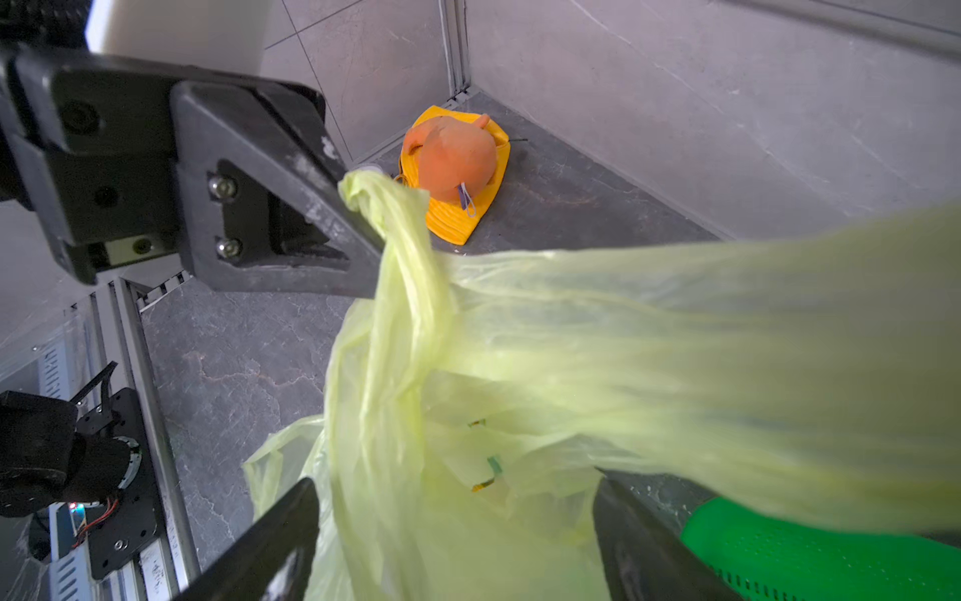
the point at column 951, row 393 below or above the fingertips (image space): above
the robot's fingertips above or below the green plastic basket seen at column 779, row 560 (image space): above
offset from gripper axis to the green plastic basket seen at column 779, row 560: right by 247 mm, down by 199 mm
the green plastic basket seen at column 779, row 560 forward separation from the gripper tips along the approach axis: 91 mm
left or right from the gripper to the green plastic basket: right
